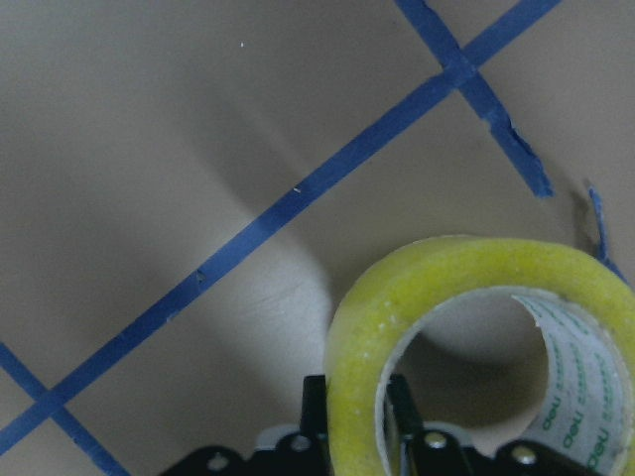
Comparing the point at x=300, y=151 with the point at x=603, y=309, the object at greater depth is the point at x=300, y=151.
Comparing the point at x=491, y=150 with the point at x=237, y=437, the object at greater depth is the point at x=237, y=437.
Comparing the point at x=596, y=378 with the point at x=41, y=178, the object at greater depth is the point at x=41, y=178.
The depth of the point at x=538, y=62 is 172 millimetres.
